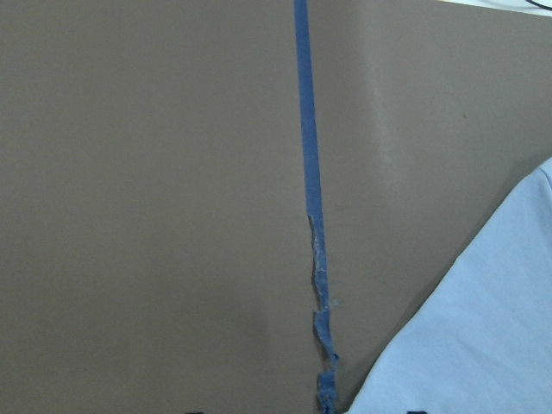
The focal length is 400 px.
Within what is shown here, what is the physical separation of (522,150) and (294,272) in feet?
0.660

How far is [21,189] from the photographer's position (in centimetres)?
22.5

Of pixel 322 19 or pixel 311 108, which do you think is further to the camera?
pixel 322 19

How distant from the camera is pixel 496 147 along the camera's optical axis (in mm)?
295

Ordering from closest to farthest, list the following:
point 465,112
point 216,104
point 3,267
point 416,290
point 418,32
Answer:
point 3,267 < point 416,290 < point 216,104 < point 465,112 < point 418,32

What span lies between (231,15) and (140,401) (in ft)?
0.853

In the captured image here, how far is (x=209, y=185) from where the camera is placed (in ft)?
0.803

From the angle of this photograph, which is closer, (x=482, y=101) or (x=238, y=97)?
(x=238, y=97)

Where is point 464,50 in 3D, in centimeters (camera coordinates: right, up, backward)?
(15.3, 13.0, -32.6)

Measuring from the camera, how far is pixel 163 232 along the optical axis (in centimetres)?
22.9

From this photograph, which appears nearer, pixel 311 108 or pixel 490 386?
pixel 490 386

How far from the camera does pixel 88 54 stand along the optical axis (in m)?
0.264

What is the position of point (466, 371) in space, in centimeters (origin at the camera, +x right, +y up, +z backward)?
(10.8, -9.2, -22.8)

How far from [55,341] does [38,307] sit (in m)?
0.020

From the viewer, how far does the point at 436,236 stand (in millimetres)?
258

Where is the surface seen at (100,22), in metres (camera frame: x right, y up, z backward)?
(-0.121, 0.128, -0.275)

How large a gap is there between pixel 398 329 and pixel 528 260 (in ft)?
0.346

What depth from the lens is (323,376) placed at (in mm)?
214

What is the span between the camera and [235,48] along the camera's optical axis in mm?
287

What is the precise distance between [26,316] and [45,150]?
9.5 cm

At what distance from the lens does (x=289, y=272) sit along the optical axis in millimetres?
232

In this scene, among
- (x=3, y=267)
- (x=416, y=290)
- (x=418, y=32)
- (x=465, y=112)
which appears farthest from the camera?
(x=418, y=32)

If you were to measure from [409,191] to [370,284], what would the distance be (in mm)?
71
